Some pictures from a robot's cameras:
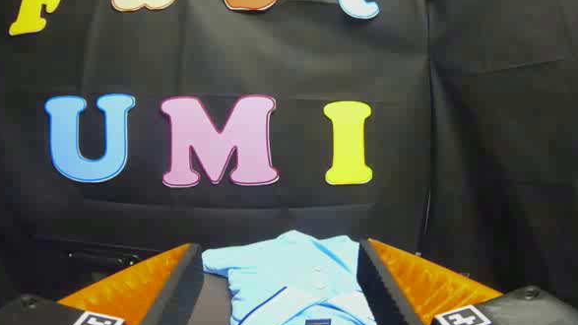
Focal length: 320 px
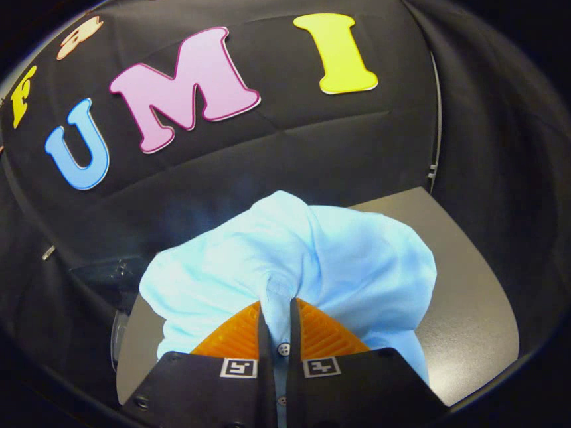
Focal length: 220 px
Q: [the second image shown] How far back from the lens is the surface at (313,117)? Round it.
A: Looks like 50 cm.
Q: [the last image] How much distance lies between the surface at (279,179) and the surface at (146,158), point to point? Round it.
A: Roughly 40 cm in a straight line.
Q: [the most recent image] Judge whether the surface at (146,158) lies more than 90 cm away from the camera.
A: no
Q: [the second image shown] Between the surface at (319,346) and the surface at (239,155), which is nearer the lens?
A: The surface at (319,346) sits closer.
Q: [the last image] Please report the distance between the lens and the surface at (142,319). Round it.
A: About 18 cm from the camera.
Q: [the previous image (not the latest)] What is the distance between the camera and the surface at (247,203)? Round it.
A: About 100 cm.
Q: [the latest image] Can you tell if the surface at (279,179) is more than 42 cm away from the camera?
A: yes
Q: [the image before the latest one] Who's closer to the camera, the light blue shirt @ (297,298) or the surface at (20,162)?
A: the light blue shirt @ (297,298)
